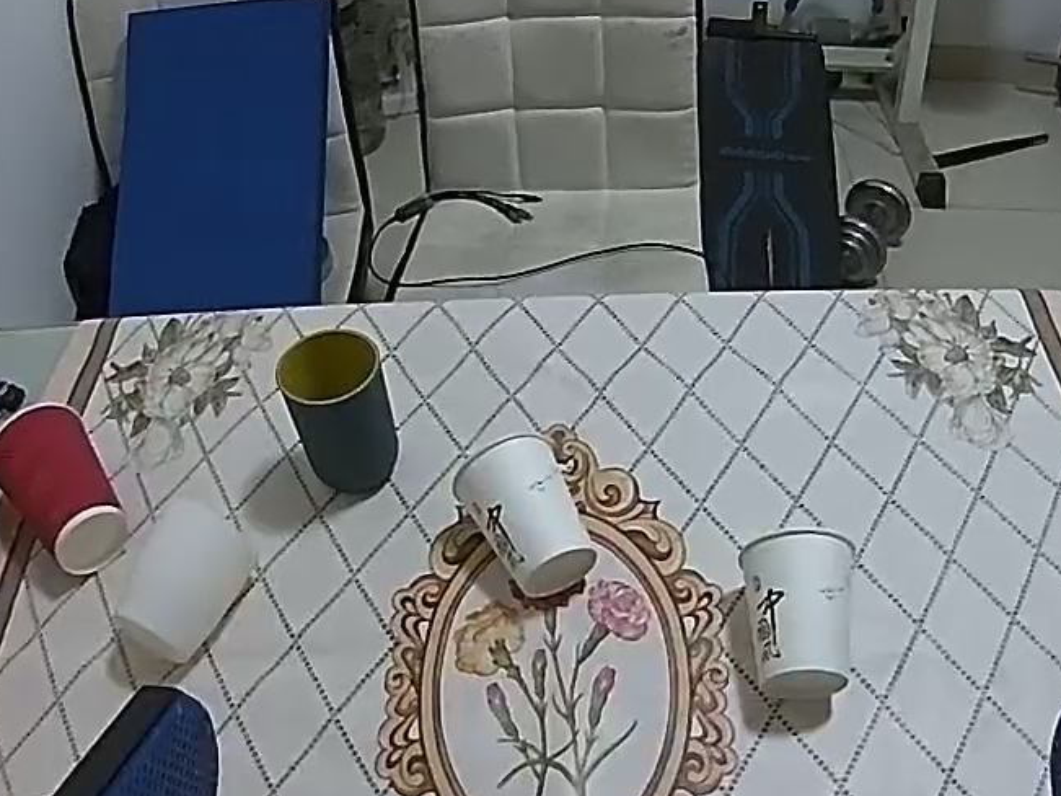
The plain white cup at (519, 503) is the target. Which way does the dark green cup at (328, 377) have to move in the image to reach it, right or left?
right
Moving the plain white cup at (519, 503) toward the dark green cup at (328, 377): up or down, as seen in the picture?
up
